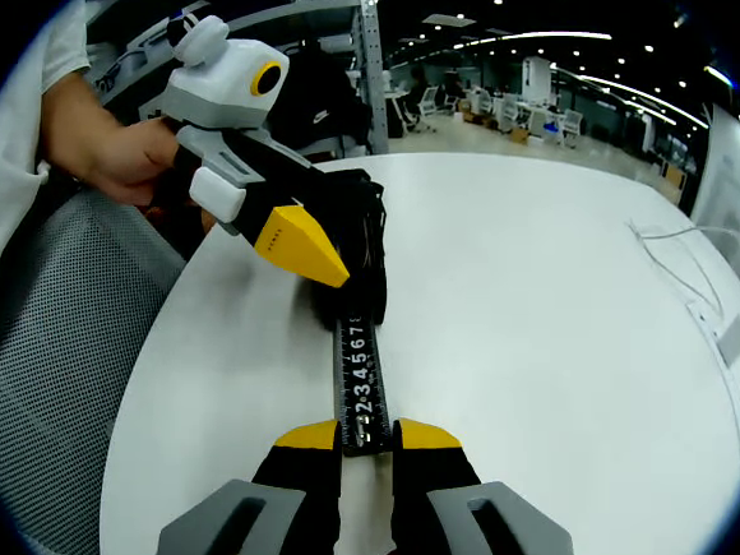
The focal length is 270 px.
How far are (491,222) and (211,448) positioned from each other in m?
0.317

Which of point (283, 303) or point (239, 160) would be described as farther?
point (283, 303)

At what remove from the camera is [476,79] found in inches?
156.26

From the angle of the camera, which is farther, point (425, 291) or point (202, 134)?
point (425, 291)

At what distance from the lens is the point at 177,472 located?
100 millimetres

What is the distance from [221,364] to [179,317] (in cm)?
8.6

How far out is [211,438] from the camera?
0.401 feet

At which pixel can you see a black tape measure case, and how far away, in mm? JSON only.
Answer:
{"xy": [355, 237], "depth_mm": 162}

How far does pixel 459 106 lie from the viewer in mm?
4046

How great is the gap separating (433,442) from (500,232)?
23.0 cm

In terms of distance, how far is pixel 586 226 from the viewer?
0.819 ft

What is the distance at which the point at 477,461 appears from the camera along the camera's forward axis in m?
0.105

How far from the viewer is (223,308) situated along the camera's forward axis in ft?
0.689

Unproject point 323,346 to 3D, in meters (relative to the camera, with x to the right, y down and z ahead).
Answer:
(-0.031, 0.046, 0.175)

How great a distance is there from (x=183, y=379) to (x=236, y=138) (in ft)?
0.579

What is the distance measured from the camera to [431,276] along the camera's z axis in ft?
0.706

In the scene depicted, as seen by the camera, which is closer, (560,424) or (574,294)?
(560,424)

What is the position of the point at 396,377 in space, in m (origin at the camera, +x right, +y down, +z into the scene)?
(0.016, 0.059, 0.152)
